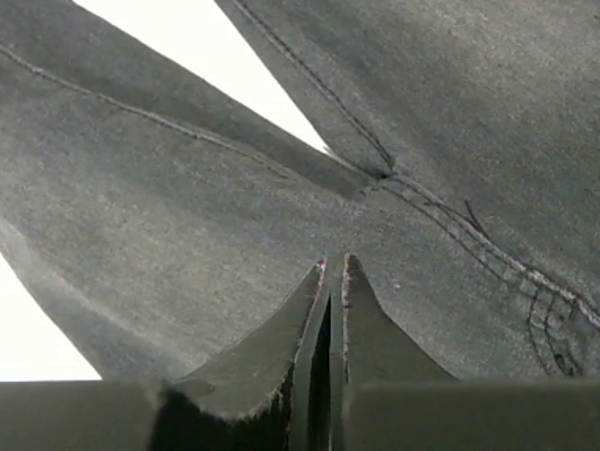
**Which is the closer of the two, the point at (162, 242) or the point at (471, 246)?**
point at (471, 246)

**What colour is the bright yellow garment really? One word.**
Grey

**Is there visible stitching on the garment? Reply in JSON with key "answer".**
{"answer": "yes"}

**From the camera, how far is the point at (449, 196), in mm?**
231

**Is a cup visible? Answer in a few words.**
No, no cup is visible.

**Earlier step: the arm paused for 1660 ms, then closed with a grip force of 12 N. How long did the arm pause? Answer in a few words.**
1660 ms

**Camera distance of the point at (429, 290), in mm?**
230

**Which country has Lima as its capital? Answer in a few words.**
Peru

